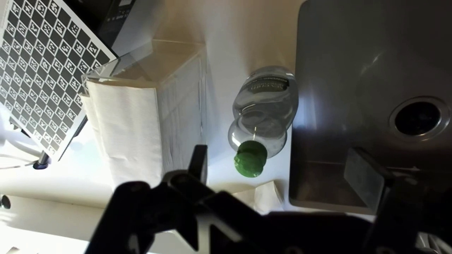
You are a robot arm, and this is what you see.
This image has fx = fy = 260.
(1) Let's figure out how wide the cap at (250, 159) is.
Solution: Best guess: 2.9 centimetres.
